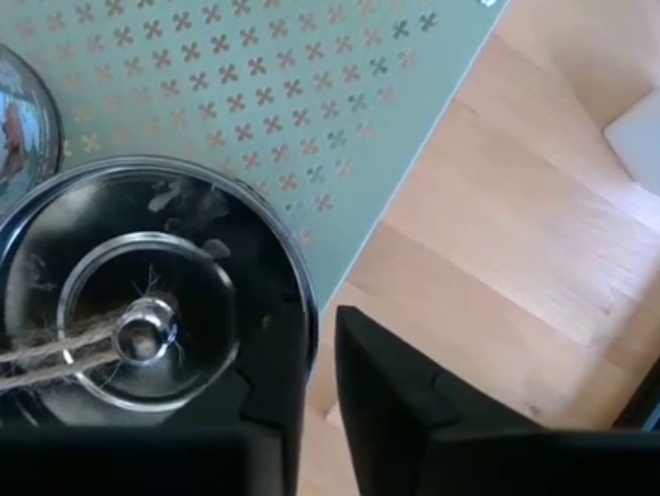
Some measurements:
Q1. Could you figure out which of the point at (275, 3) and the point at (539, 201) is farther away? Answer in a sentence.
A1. The point at (539, 201) is further.

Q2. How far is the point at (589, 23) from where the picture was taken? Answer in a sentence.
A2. It's roughly 34.6 cm from the lens.

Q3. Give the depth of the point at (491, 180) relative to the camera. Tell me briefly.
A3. Looks like 35.1 cm.

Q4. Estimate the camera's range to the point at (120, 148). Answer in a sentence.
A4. The point at (120, 148) sits about 18.5 cm away.

